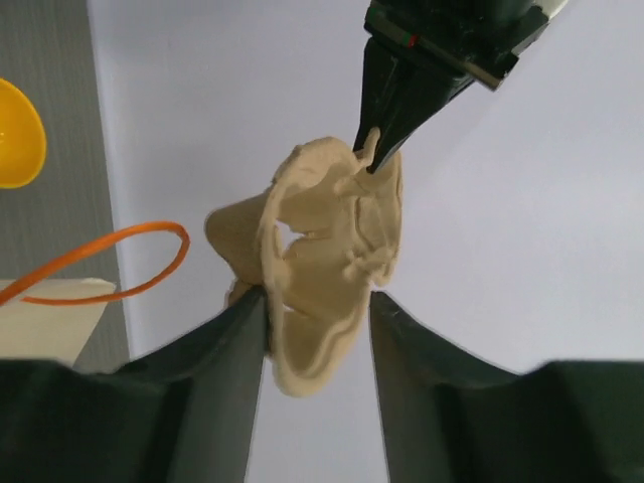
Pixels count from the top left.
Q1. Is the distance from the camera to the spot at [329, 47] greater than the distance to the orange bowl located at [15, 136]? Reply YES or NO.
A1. YES

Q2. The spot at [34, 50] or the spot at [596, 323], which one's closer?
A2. the spot at [34, 50]

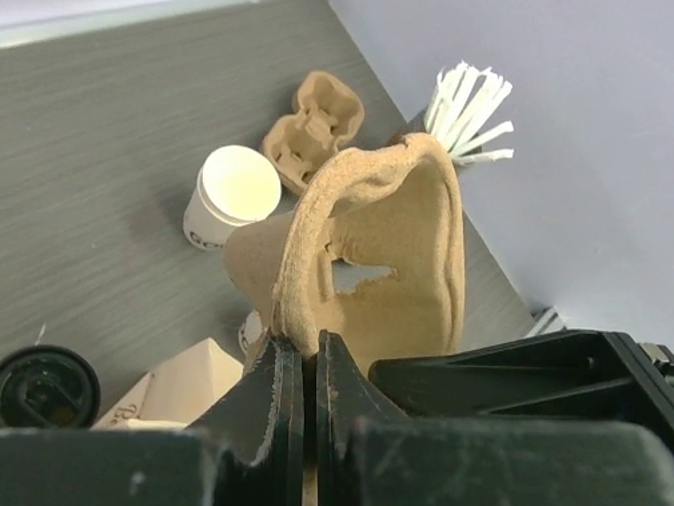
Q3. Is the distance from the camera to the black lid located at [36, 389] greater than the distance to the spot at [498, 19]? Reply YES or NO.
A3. NO

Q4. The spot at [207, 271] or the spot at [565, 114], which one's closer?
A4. the spot at [207, 271]

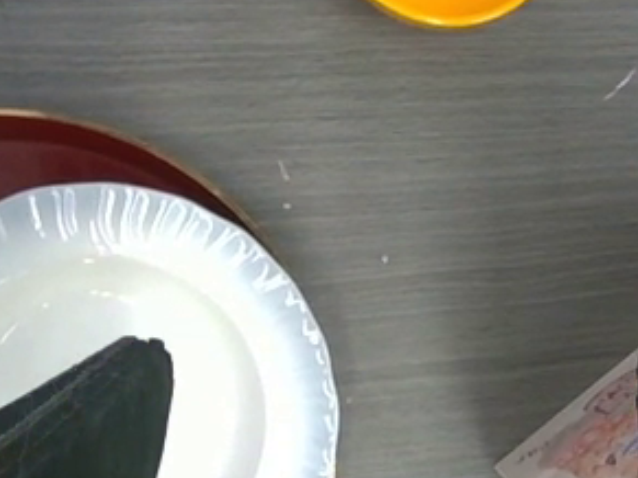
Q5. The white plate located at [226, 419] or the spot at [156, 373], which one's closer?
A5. the spot at [156, 373]

